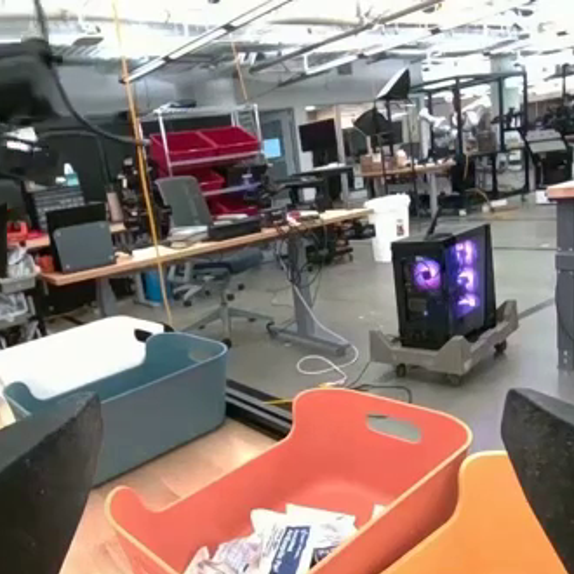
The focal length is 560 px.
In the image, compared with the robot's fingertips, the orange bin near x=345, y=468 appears lower.
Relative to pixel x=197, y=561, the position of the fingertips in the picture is higher.
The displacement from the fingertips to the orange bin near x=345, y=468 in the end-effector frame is 0.067m right, 0.211m down and 0.274m forward.
